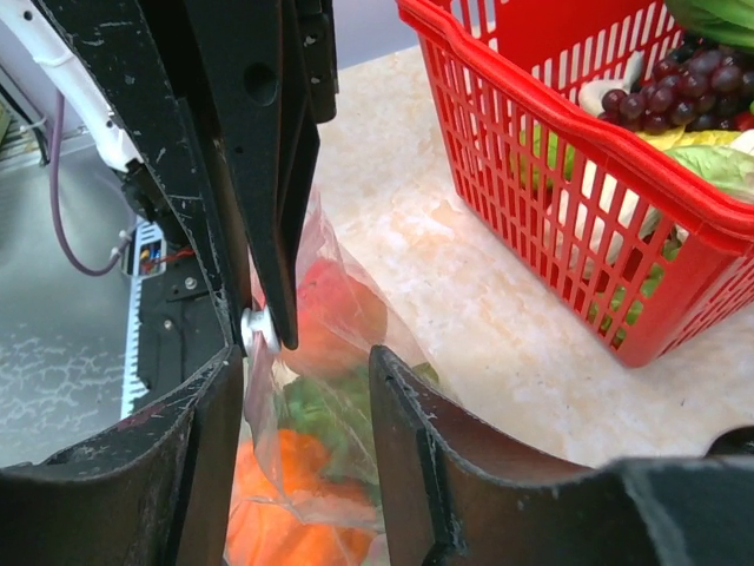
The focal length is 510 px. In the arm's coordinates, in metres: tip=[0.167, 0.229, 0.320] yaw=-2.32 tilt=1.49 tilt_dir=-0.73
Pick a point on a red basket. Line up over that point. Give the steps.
Red basket: pixel (508, 67)
Going straight down, the gripper lands at: (397, 538)
Offset right in the image ≈ 0.106 m
Offset up in the image ≈ 0.215 m
Image right, in the arm's axes = (cos(yaw), sin(yaw)) = (cos(-2.32), sin(-2.32)) = (-0.681, -0.732)
Image up, in the arm's axes = (-sin(yaw), cos(yaw)) = (0.732, -0.681)
Move = offset right × image right + offset up × image up = 0.106 × (-0.681, -0.732) + 0.215 × (0.732, -0.681) = (0.085, -0.224) m
Target = tip + move = (0.167, 0.229) + (0.085, -0.224) = (0.252, 0.005) m
Length of the move = √(0.085² + (-0.224)²) = 0.240 m
Lined up to begin with (within 0.02 m)? 0.240 ≥ 0.02, so no
